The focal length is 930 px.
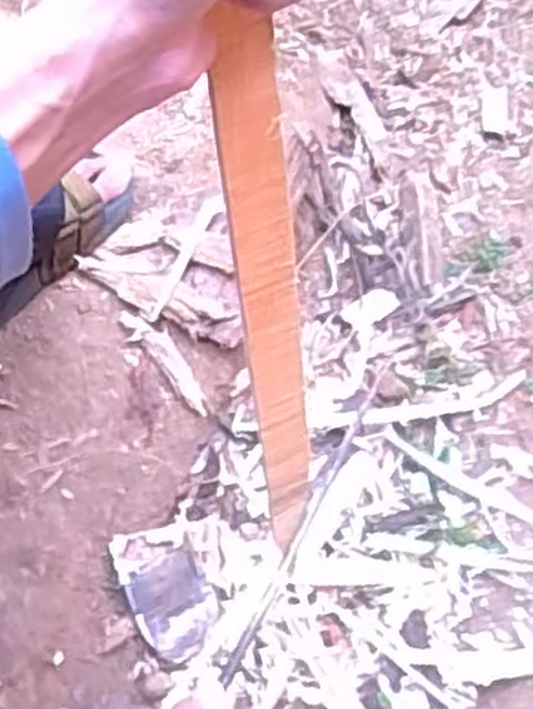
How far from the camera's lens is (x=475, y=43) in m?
1.195

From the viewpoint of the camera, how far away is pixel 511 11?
4.089ft

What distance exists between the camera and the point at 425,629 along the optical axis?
82.5 cm

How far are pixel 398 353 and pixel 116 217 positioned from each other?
313 mm

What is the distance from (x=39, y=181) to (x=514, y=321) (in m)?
0.740

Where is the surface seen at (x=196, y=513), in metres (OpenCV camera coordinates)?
(-0.062, 0.134, 0.813)

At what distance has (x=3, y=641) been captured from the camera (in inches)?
27.12

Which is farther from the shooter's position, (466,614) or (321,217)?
(321,217)

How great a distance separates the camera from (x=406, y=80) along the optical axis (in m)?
1.143

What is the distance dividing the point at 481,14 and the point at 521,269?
0.401 metres

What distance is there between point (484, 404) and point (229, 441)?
0.262 m

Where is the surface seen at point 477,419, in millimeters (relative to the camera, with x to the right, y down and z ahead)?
(195, 58, 939)

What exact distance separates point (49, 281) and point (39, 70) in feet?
1.726

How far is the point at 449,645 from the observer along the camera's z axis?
2.666ft

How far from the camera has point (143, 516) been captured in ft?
2.559

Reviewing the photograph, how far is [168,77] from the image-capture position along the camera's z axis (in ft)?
1.079

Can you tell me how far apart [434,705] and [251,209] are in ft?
1.694

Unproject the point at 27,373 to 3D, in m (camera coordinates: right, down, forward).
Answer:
(-0.204, 0.015, 0.780)

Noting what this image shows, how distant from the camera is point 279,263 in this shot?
0.459 meters
